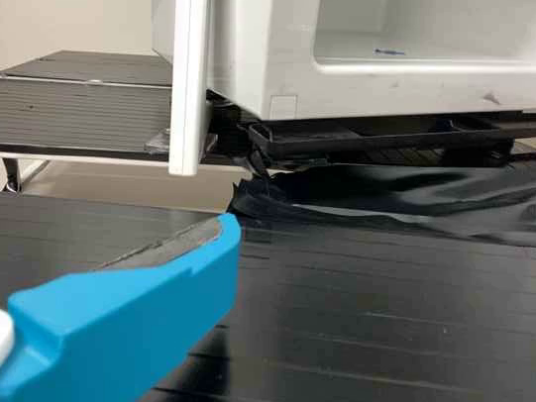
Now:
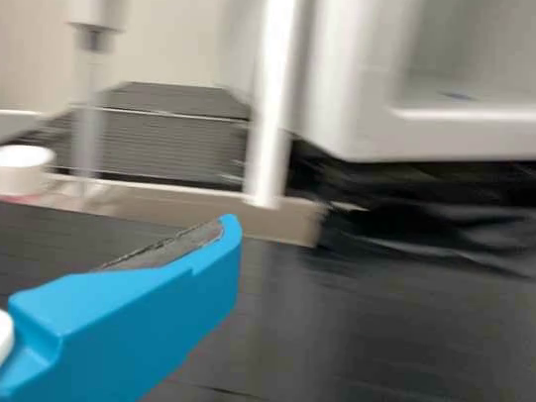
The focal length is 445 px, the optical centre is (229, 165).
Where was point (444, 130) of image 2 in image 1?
[370, 85]
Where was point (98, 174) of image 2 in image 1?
out of view
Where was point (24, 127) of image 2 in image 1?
out of view
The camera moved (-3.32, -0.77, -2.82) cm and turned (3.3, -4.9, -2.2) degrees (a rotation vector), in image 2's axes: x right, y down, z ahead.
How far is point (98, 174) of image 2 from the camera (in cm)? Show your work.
Match in image 1: out of view, so can't triangulate
Depth by eye ≈ 38.4 cm
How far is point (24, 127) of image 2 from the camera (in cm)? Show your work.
Match in image 1: out of view, so can't triangulate
Depth by eye ≈ 45.4 cm
